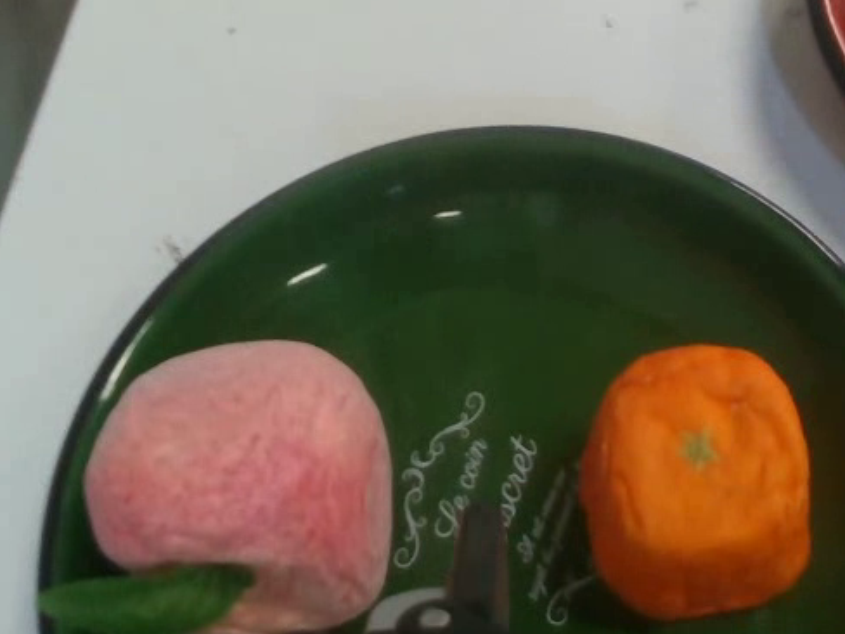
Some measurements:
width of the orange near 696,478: 0.057 m
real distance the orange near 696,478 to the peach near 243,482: 0.102 m
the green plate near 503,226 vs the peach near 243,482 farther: the green plate
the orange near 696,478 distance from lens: 0.240 m
